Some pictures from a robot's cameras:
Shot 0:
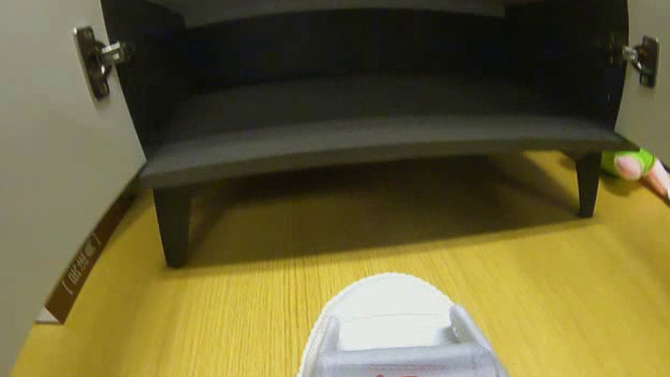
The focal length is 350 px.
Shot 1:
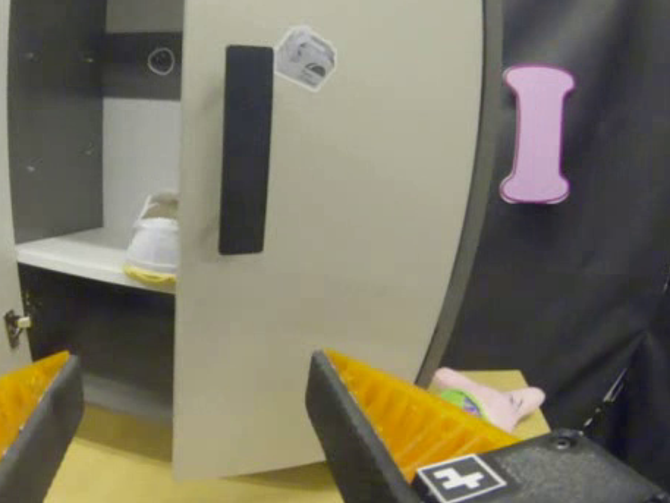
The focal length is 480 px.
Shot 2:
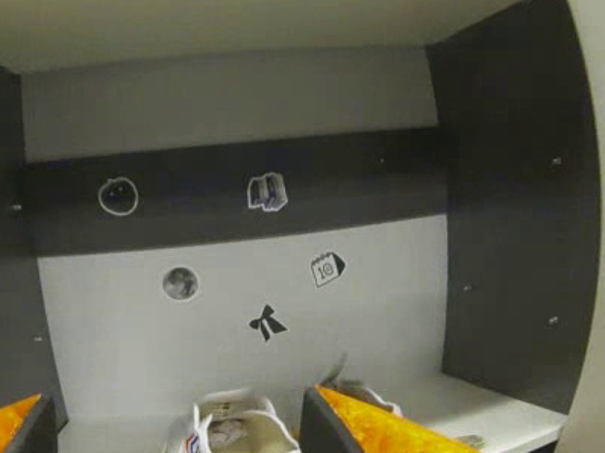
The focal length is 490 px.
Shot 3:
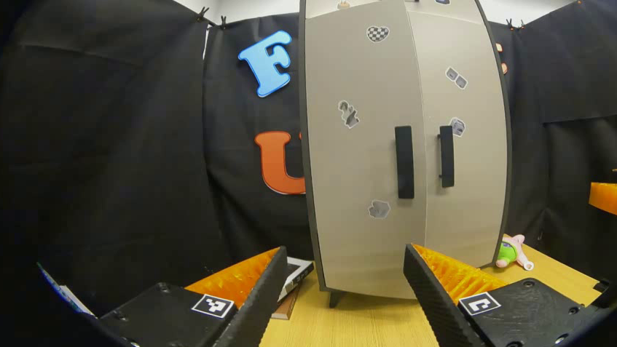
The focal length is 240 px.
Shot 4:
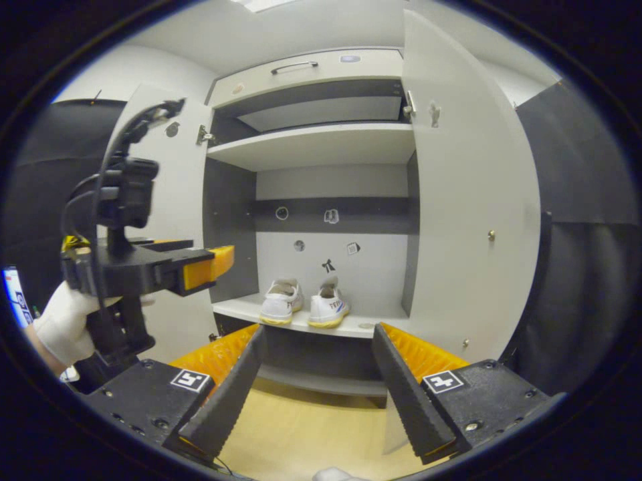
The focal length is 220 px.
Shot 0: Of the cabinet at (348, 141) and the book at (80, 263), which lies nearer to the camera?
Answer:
Going with the cabinet.
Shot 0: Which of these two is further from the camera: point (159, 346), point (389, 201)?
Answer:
Point (389, 201).
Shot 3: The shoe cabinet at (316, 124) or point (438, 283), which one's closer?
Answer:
Looks like point (438, 283).
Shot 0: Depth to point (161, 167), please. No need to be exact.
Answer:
Somewhere near 24 centimeters.
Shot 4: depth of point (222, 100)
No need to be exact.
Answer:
About 41 centimeters from the camera.
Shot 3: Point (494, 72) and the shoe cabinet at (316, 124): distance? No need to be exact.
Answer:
roughly 47 centimeters
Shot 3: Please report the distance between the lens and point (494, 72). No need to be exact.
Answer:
38 centimeters from the camera.
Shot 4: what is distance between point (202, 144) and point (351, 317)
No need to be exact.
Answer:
The distance is about 60 centimeters.
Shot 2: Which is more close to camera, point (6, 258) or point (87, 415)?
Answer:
Point (6, 258), I think.
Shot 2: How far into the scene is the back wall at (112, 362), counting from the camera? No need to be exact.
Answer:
About 51 centimeters from the camera.
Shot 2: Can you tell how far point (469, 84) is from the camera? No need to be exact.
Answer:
Estimated at 48 centimeters.
